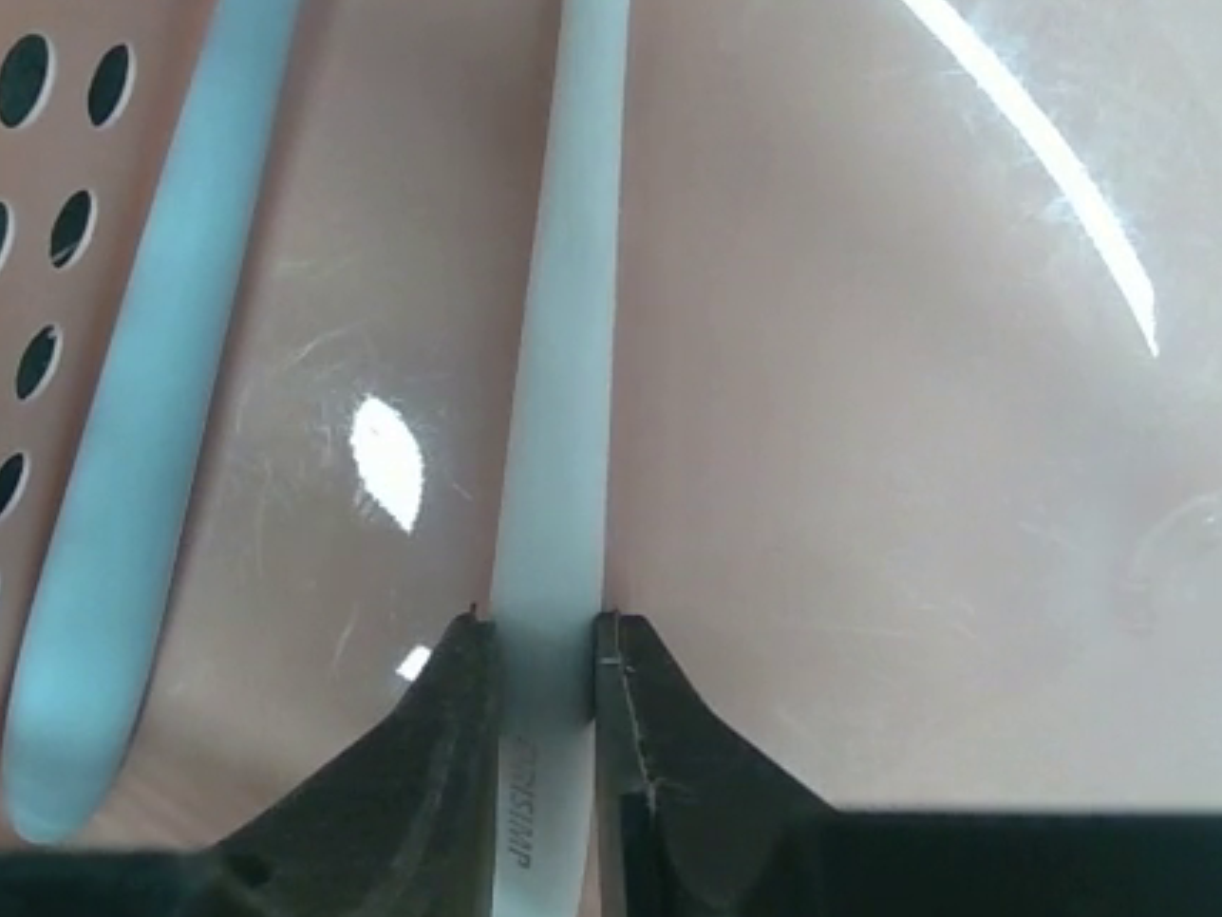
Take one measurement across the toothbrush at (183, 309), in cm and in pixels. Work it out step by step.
Actual size ≈ 1.1 cm
Edges: (126, 295), (228, 320)
Size in pixels = √((228 - 126)² + (320 - 295)²) = 105 px
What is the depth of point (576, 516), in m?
0.148
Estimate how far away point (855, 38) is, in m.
0.131
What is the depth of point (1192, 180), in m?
0.133
